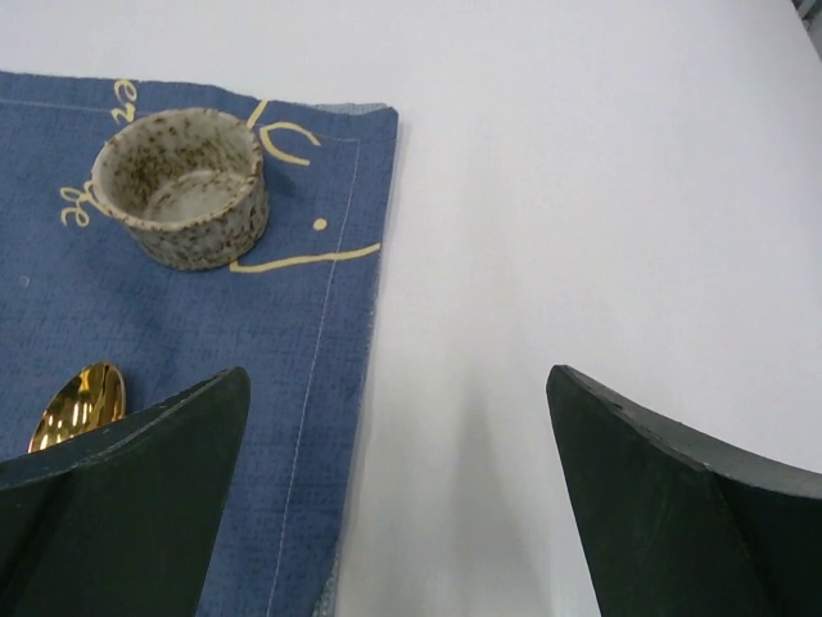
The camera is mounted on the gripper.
- Suppose the gripper picks items starting from the bottom of the frame and working up. Which of the spoon at pixel (90, 401) or the cup at pixel (177, 176) does it pick first?
(1) the spoon
(2) the cup
- (1)
- Viewed upside down, would the spoon at pixel (90, 401) look higher in the photo than the cup at pixel (177, 176)?
(1) no
(2) yes
- (2)
